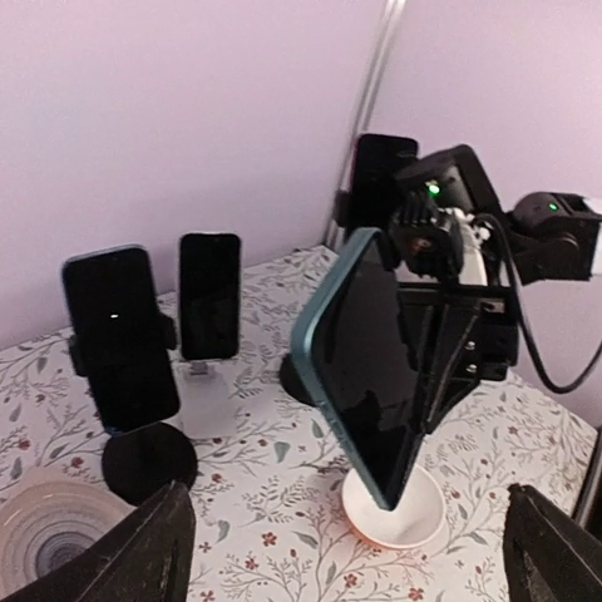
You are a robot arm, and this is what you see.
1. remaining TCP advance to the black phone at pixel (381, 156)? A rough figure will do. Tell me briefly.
14 inches forward.
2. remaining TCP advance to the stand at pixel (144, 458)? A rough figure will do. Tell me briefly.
9 inches forward.
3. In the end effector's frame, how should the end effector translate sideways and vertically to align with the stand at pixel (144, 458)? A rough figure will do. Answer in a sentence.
The gripper should go 9 inches left and 10 inches down.
